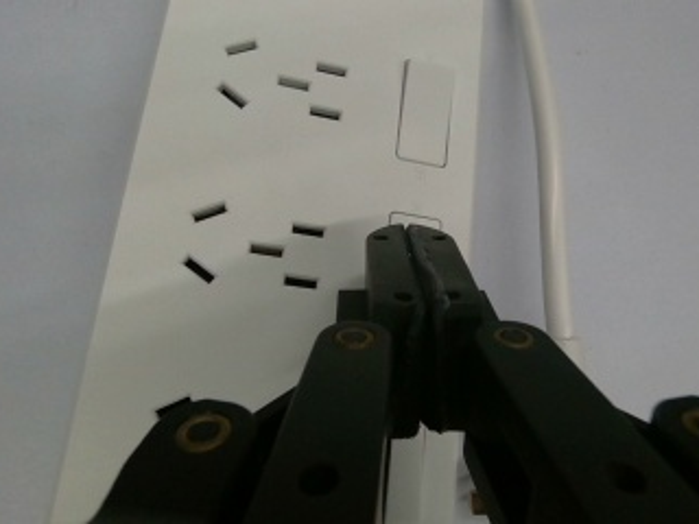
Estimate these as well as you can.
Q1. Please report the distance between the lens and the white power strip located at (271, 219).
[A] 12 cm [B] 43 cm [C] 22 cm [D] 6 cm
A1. A

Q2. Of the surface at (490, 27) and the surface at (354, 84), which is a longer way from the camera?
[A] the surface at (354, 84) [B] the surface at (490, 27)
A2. B

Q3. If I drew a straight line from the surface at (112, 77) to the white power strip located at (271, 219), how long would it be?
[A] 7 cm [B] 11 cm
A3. A

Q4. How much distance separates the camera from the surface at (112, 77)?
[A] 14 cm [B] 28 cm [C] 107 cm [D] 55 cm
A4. A

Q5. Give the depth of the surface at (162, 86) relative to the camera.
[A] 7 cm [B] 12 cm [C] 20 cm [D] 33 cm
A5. B

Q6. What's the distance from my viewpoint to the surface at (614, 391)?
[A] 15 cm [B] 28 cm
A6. A

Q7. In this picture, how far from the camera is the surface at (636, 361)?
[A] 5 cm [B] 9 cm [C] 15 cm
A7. C

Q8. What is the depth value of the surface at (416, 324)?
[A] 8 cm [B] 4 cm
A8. A

